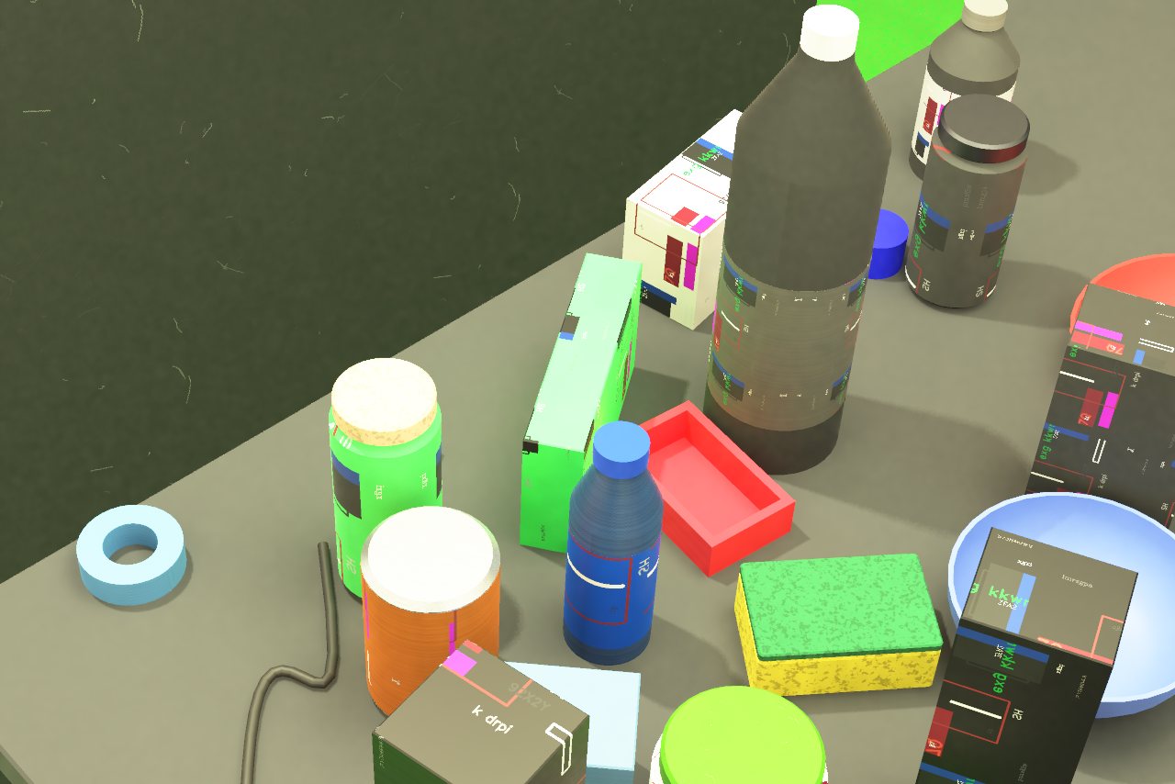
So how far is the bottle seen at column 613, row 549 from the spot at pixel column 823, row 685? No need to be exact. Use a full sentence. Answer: Measured in 3D, the distance from the bottle seen at column 613, row 549 to the spot at pixel column 823, row 685 is 0.16 m.
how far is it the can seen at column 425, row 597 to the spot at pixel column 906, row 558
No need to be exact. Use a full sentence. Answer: The straight-line distance between the can seen at column 425, row 597 and the spot at pixel column 906, row 558 is 0.30 m.
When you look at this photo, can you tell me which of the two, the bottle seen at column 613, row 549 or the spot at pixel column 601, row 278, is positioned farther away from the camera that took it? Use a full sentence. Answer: Between the bottle seen at column 613, row 549 and the spot at pixel column 601, row 278, the object deeper in the scene is the spot at pixel column 601, row 278.
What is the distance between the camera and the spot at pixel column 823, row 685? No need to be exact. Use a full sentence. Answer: The camera sees the spot at pixel column 823, row 685 at a depth of 1.16 m.
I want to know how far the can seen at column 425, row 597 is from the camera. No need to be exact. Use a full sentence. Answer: From the look of it, the can seen at column 425, row 597 is 1.07 m from the camera.
